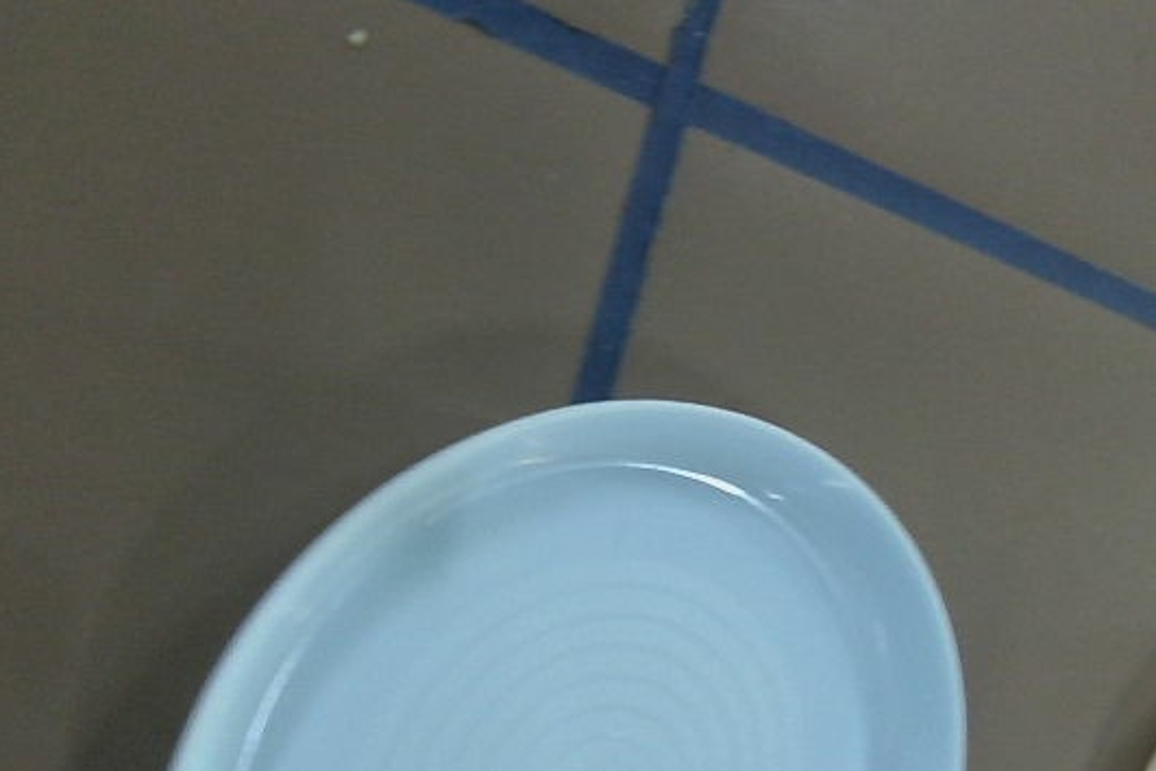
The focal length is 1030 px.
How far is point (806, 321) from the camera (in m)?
0.248
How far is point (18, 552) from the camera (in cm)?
18.5
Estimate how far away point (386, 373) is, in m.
0.209
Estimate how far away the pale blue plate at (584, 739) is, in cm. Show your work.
Physical span ≈ 17.5 cm
Edges: (194, 714), (963, 714)
Span in the image = 963 - 194 = 769 px
Depth = focal length · physical span / span in the image = 1030 · 17.5 / 769 = 23.4 cm
